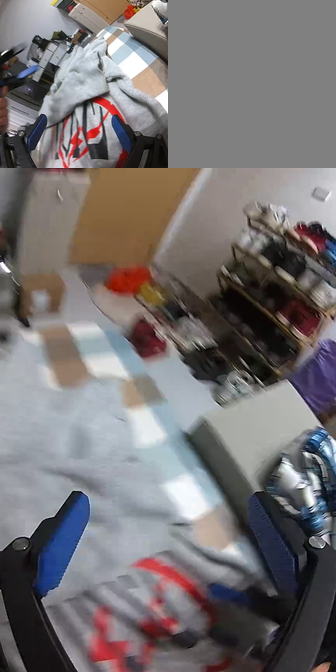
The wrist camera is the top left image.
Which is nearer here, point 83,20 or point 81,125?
point 81,125

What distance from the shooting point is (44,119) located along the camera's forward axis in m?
0.094

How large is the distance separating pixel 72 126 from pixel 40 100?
2.430m

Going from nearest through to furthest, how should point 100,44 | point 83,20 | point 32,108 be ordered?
point 100,44, point 83,20, point 32,108

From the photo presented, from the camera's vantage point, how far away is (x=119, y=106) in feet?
0.487

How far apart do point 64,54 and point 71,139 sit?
4.569ft

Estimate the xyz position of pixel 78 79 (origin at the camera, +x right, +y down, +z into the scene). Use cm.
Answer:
(-1.4, -1.2, 24.3)

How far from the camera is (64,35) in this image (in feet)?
4.379

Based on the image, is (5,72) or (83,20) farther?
(5,72)

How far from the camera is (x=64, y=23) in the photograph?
1.382 metres

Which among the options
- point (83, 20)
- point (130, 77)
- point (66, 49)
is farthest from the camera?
point (66, 49)

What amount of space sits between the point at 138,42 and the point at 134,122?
0.197 meters

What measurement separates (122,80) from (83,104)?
0.381ft

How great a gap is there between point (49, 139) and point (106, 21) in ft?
6.327

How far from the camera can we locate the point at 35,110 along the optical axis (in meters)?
2.534

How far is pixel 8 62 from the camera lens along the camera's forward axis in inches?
60.64

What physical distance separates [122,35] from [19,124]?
3.566 metres

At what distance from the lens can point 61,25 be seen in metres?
1.403

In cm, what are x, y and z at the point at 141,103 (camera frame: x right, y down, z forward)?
(9.1, 2.9, 11.5)

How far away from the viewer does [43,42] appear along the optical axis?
1266 millimetres

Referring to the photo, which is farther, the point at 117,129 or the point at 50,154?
the point at 50,154

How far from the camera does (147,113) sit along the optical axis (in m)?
0.099

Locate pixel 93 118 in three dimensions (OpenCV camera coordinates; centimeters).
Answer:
(2.1, 7.4, 17.7)
